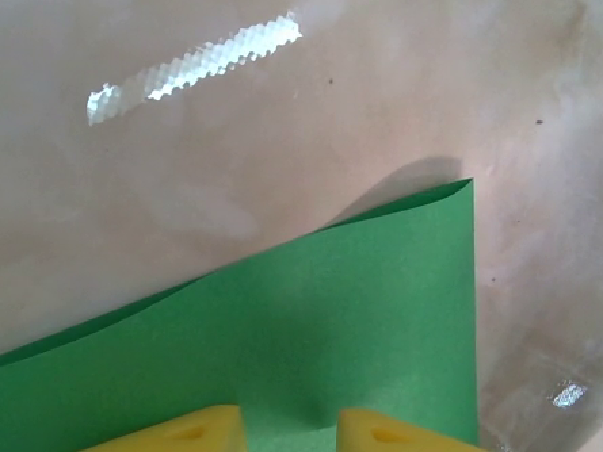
Report the point-to-point distance between the spot at pixel x=526, y=183 and the spot at pixel x=504, y=252. In centimetres, please. Answer: 1.6
From the camera's point of view, which is nearer: the spot at pixel x=473, y=263 or the spot at pixel x=190, y=100? Answer: spot at pixel x=190, y=100
What's the distance between the spot at pixel x=198, y=214 and the spot at pixel x=351, y=295? In centimetres, please. Answer: 3.4
Let me know the depth of the spot at pixel x=351, y=295. In centimetres, please. Answer: 9.9
Estimate the distance that separates the spot at pixel x=473, y=263 and the spot at pixel x=217, y=314. In centimetres, please. Answer: 5.8
So how far away from us is the spot at pixel x=198, y=214 in this picture? In centimetres, please. Answer: 8.0
Depth reading at the spot at pixel x=526, y=183? In centimetres, please. Answer: 11.8
depth check: the spot at pixel x=504, y=252 vs the spot at pixel x=217, y=314, which is farther Answer: spot at pixel x=504, y=252
